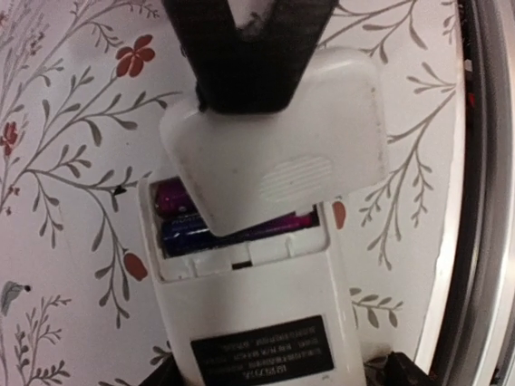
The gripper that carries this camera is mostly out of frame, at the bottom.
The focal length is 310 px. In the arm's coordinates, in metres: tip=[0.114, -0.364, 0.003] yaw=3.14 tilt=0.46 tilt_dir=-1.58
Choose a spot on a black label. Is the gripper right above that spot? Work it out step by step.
Black label: pixel (286, 351)
Going straight down, the gripper lands at: (288, 369)
Offset right in the picture: about -0.001 m
Offset up in the picture: about 0.015 m
Picture right, in the arm's axes = (cos(yaw), sin(yaw)) = (cos(3.14), sin(3.14)) = (-1.000, 0.002)
Picture up, in the arm's axes = (-sin(yaw), cos(yaw)) = (-0.002, -1.000)
Move = offset right * picture right + offset up * picture up = -0.001 * (-1.000, 0.002) + 0.015 * (-0.002, -1.000) = (0.001, -0.015) m
Goal = tip + move = (0.114, -0.364) + (0.001, -0.015) = (0.115, -0.379) m
Distance to move = sqrt(0.001^2 + (-0.015)^2) = 0.015 m
Lined up (within 0.02 m)? 0.015 < 0.02, so yes
